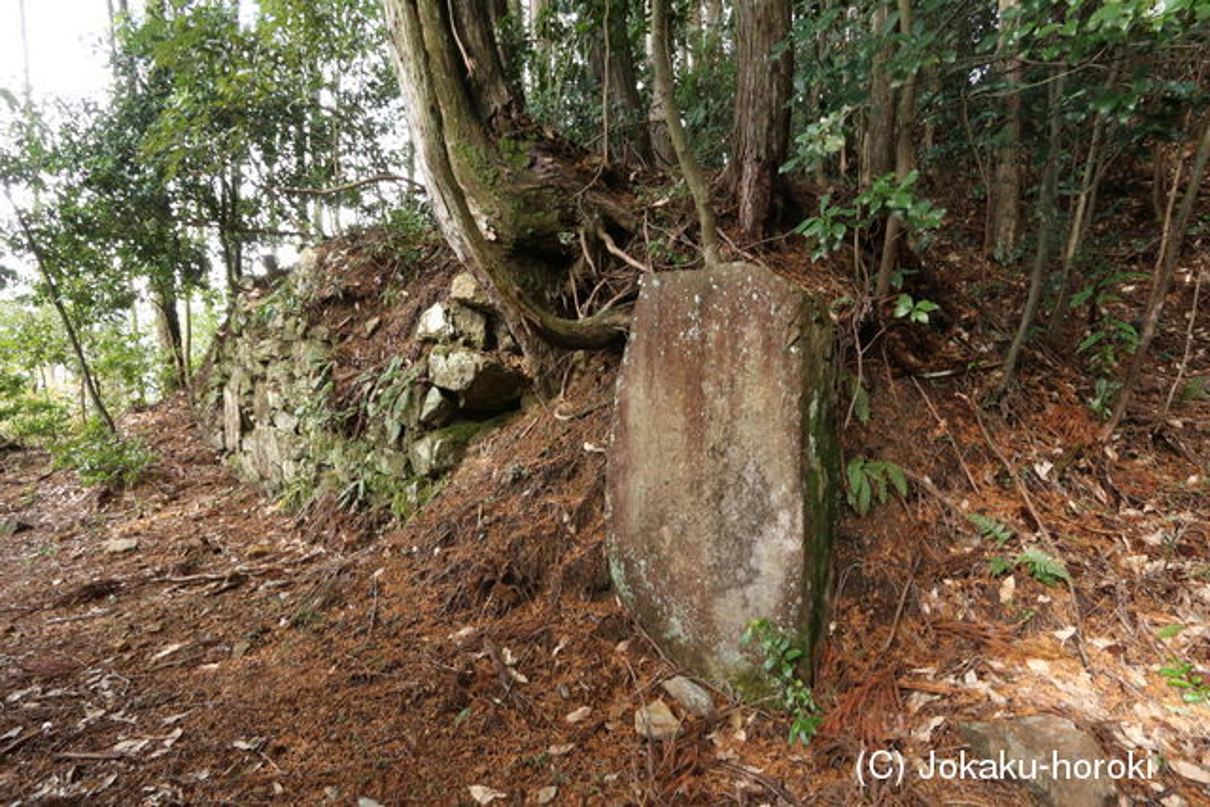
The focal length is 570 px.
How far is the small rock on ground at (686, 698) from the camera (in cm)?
259.2
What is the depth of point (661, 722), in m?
2.480
